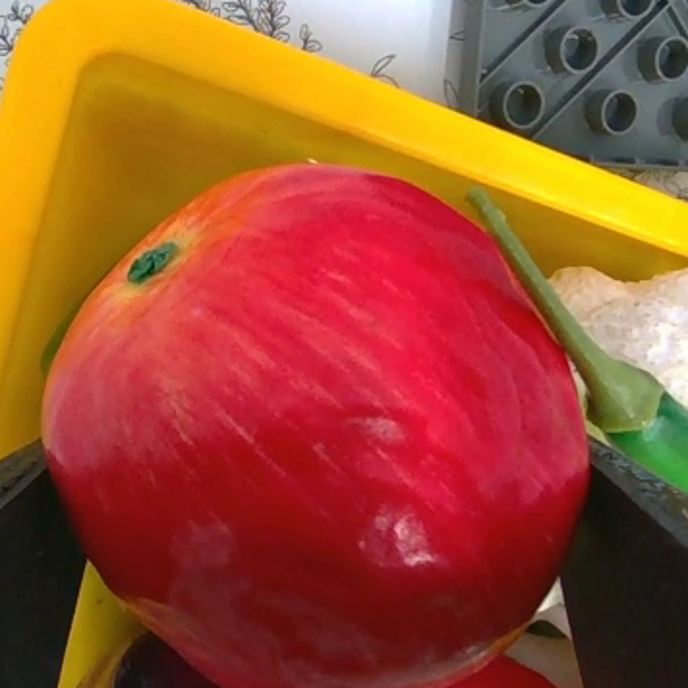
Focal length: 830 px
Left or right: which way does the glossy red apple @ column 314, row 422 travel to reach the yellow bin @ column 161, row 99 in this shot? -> left
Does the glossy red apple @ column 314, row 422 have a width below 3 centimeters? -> No.
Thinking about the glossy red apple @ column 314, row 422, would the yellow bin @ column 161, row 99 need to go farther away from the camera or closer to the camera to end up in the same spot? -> closer
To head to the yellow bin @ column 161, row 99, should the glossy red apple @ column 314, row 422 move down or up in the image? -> up
